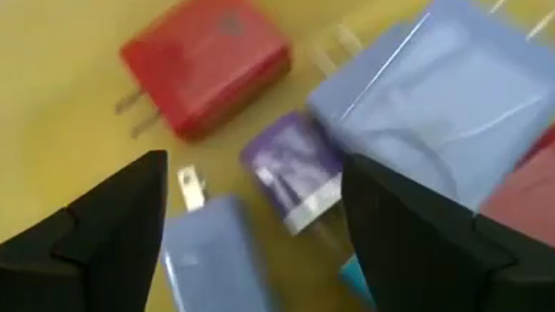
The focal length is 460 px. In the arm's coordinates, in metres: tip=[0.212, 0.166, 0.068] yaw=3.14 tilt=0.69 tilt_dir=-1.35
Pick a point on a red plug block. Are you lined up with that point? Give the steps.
Red plug block: pixel (207, 74)
Spot straight below the gripper: (267, 193)
Error right in the image ~ -0.021 m
Error up in the image ~ 0.045 m
Image right, in the arm's axes = (cos(yaw), sin(yaw)) = (cos(3.14), sin(3.14)) = (-1.000, 0.002)
Image up, in the arm's axes = (-sin(yaw), cos(yaw)) = (-0.002, -1.000)
Move = error right * image right + error up * image up = -0.021 * (-1.000, 0.002) + 0.045 * (-0.002, -1.000) = (0.021, -0.045) m
New position = tip + move = (0.212, 0.166) + (0.021, -0.045) = (0.233, 0.121) m
Distance to move = sqrt(0.021**2 + (-0.045)**2) = 0.050 m
Lined up (within 0.02 m)? 0.050 >= 0.02, so no
